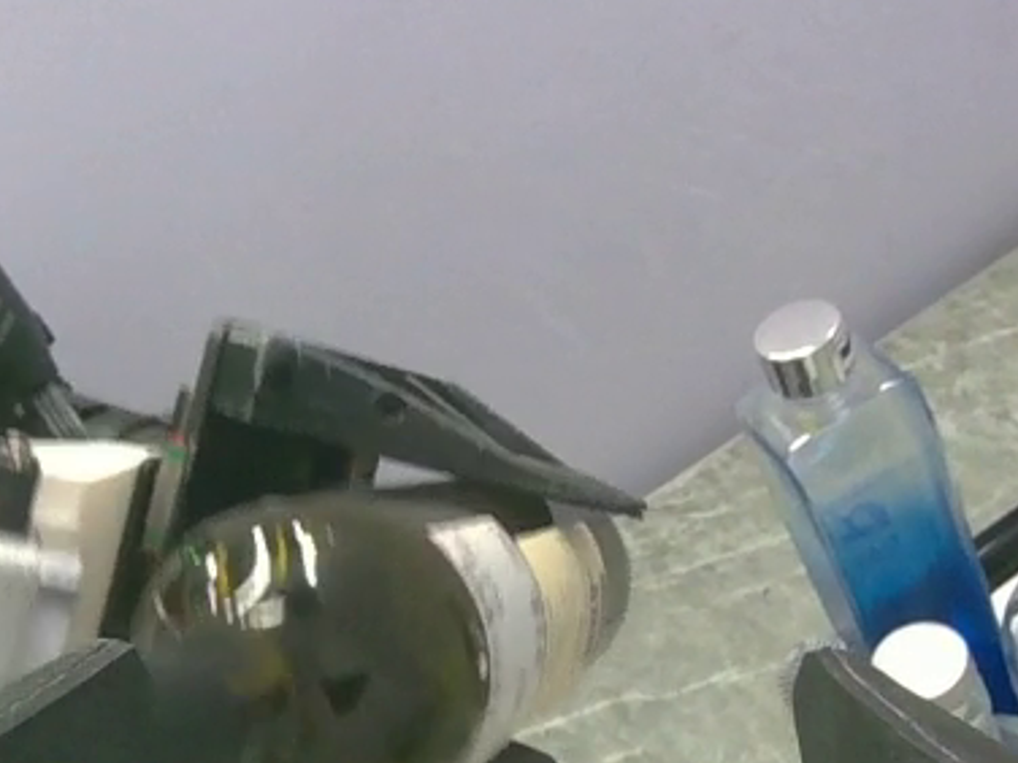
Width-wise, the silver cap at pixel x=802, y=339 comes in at 34 millimetres.
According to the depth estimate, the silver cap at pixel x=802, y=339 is 444 millimetres from the camera.
